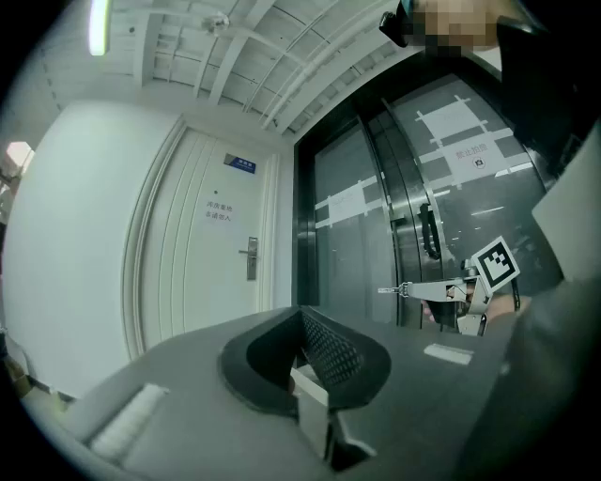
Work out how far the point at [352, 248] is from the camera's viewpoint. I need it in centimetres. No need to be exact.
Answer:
93 centimetres.
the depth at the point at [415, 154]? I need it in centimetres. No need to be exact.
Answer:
The depth is 63 centimetres.
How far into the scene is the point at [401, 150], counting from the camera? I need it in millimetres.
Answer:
Approximately 700 millimetres.
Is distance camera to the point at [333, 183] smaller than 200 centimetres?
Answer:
yes
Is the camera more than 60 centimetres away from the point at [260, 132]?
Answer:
yes
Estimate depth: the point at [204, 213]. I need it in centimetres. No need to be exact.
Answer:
Estimated at 91 centimetres.
